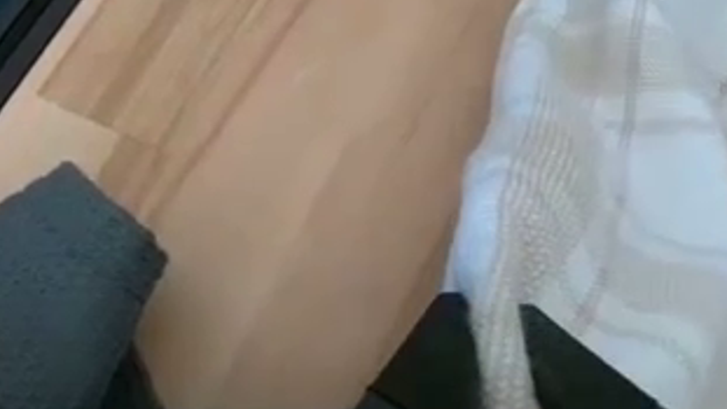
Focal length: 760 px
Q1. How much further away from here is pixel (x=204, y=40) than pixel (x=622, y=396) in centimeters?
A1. About 16.1 cm

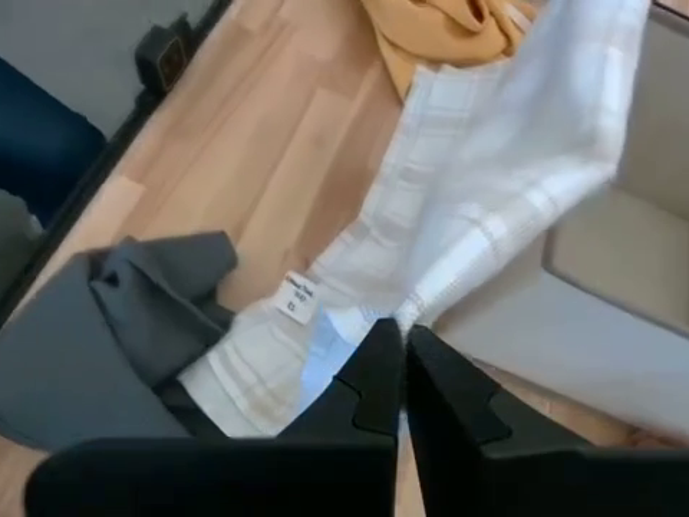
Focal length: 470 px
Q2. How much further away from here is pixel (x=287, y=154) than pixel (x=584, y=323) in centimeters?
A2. About 19.9 cm

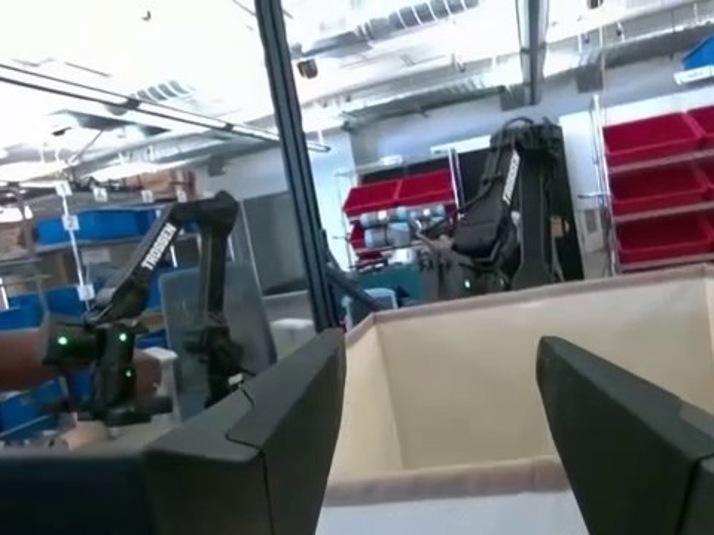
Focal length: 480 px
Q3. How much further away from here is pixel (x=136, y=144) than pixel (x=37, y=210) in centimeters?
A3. About 138.6 cm

